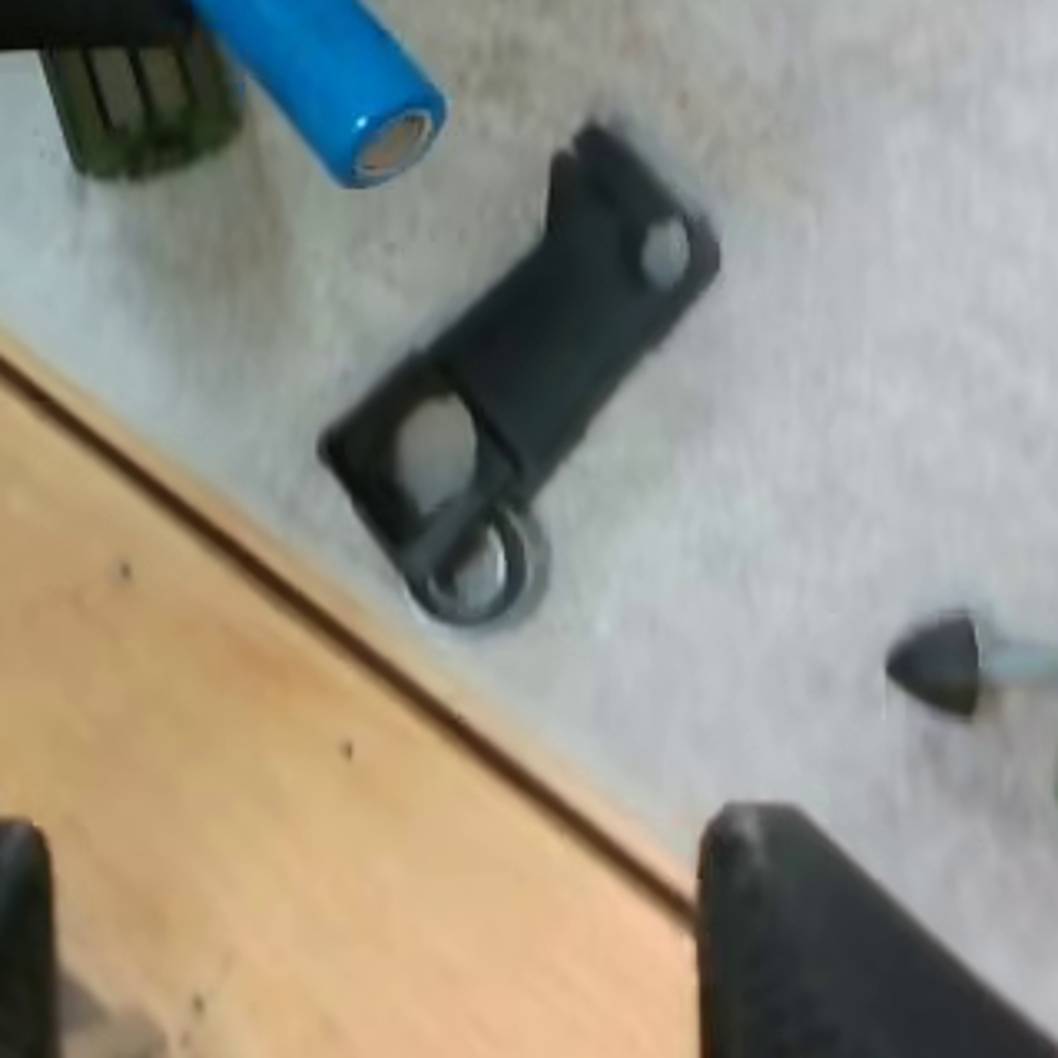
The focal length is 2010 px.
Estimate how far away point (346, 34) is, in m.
0.267
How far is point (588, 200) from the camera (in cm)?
41.2
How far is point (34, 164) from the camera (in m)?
0.494
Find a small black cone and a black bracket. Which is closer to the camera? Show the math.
Small black cone: at (933, 661), depth ≈ 37.1 cm
Black bracket: at (558, 333), depth ≈ 41.2 cm
Compare the depths: 37.1 < 41.2
Answer: small black cone
